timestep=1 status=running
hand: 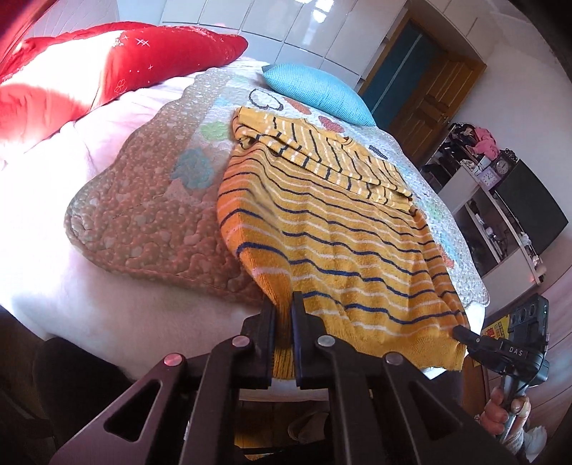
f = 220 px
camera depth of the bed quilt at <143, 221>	18.1 cm.
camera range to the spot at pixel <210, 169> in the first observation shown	27.4 cm.
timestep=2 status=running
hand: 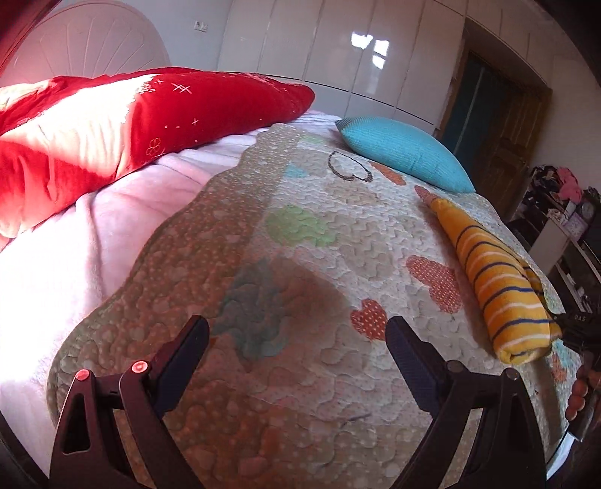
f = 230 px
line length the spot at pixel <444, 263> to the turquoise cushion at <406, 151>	36.8 cm.
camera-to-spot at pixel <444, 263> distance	28.4 cm.
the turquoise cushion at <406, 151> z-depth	51.3 cm.
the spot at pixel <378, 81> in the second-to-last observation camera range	231.5 cm.
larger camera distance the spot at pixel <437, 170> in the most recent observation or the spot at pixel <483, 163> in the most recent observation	The spot at pixel <483, 163> in the most recent observation.
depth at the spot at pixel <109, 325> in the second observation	12.1 cm.
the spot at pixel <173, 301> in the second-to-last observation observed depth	15.6 cm.
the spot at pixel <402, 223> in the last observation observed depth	34.3 cm.
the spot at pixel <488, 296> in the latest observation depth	19.8 cm.
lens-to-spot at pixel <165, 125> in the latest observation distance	29.6 cm.
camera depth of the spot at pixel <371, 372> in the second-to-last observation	6.5 cm.
